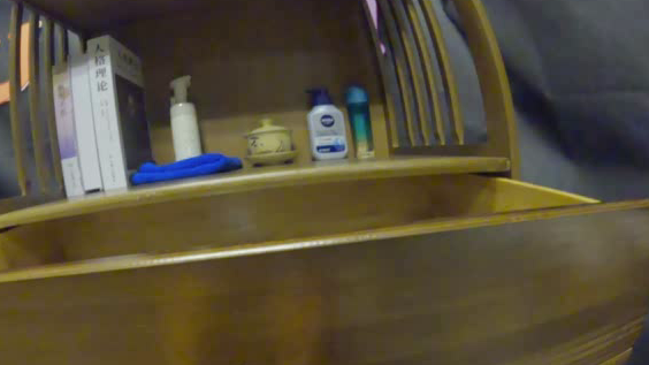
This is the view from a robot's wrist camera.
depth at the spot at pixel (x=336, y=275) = 5 in
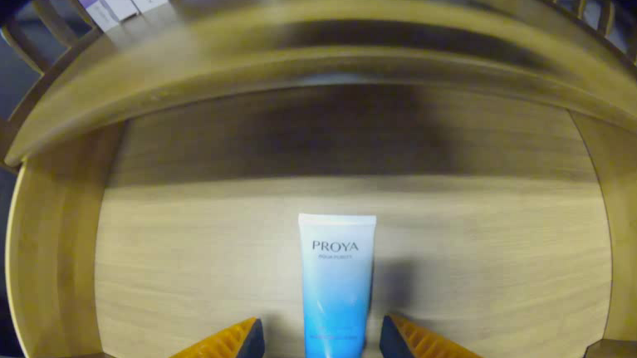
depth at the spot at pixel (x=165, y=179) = 7 in
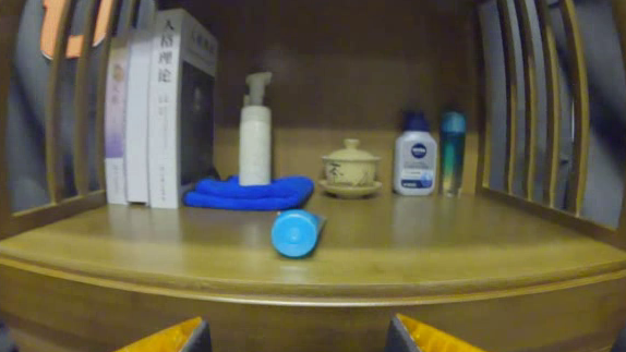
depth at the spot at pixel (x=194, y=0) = 20 in
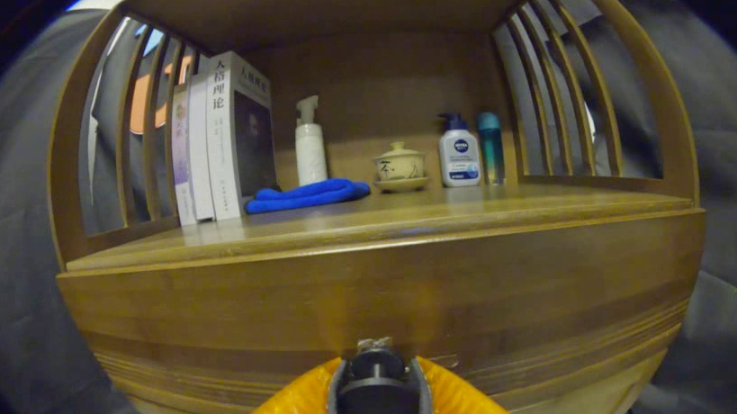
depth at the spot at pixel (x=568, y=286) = 5 in
